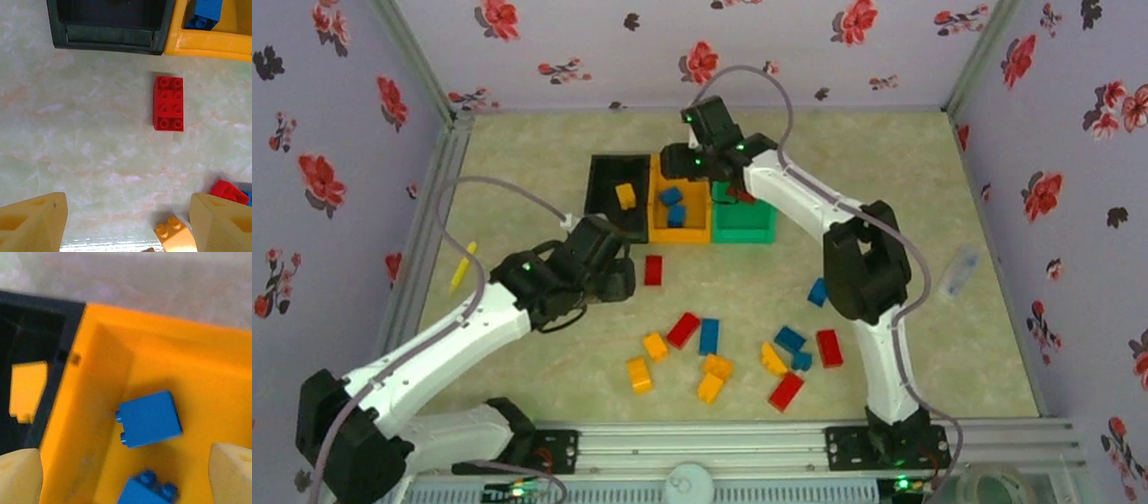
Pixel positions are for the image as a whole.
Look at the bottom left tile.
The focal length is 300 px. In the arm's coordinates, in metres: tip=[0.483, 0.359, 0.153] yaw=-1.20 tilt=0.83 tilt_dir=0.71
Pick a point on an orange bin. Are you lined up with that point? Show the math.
Orange bin: at (231, 373)
Where the gripper would land, going straight down: (187, 451)
Offset right in the picture ≈ 0.036 m
Offset up in the picture ≈ 0.051 m
Picture right, in the arm's axes = (cos(yaw), sin(yaw)) = (cos(-1.20), sin(-1.20)) = (0.362, -0.932)
Picture up, in the arm's axes = (-sin(yaw), cos(yaw)) = (0.932, 0.362)
Move = offset right × picture right + offset up × picture up = 0.036 × (0.362, -0.932) + 0.051 × (0.932, 0.362) = (0.061, -0.015) m
Goal = tip + move = (0.483, 0.359) + (0.061, -0.015) = (0.544, 0.344) m
Distance to move = √(0.061² + (-0.015)²) = 0.063 m
Lined up (within 0.02 m)? 0.063 ≥ 0.02, so no
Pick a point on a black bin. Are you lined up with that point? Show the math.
Black bin: at (10, 301)
Where the gripper would land, going straight down: (187, 451)
Offset right in the picture ≈ -0.096 m
Offset up in the picture ≈ 0.097 m
Picture right, in the arm's axes = (cos(yaw), sin(yaw)) = (cos(-1.20), sin(-1.20)) = (0.362, -0.932)
Picture up, in the arm's axes = (-sin(yaw), cos(yaw)) = (0.932, 0.362)
Move = offset right × picture right + offset up × picture up = -0.096 × (0.362, -0.932) + 0.097 × (0.932, 0.362) = (0.056, 0.125) m
Goal = tip + move = (0.483, 0.359) + (0.056, 0.125) = (0.539, 0.484) m
Distance to move = √(0.056² + 0.125²) = 0.137 m
Lined up (within 0.02 m)? 0.137 ≥ 0.02, so no
